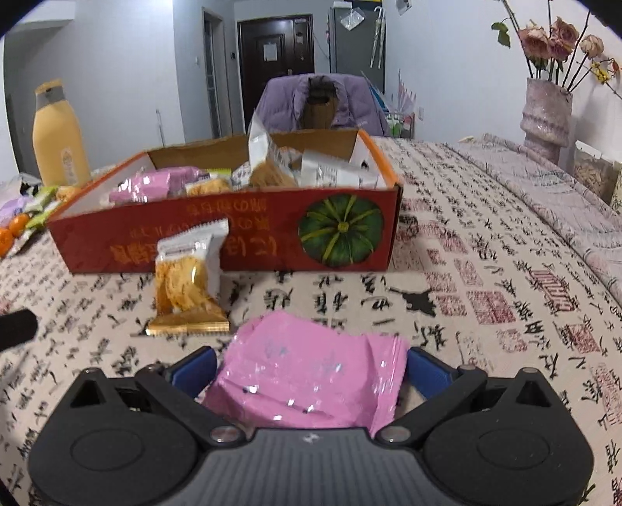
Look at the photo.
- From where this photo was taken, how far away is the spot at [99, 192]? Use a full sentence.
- The z-distance from the camera to the spot at [99, 192] is 10.6 inches.
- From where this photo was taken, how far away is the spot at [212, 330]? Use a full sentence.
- The z-distance from the camera to the spot at [212, 330] is 6.9 inches.
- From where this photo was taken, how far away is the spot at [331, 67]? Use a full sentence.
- The z-distance from the camera to the spot at [331, 67] is 91.3 inches.
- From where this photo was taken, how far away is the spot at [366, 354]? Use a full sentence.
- The z-distance from the camera to the spot at [366, 354] is 5.0 inches.
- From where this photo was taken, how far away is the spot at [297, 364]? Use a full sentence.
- The z-distance from the camera to the spot at [297, 364] is 4.8 inches.
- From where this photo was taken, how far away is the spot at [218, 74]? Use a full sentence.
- The z-distance from the camera to the spot at [218, 74] is 117.4 inches.
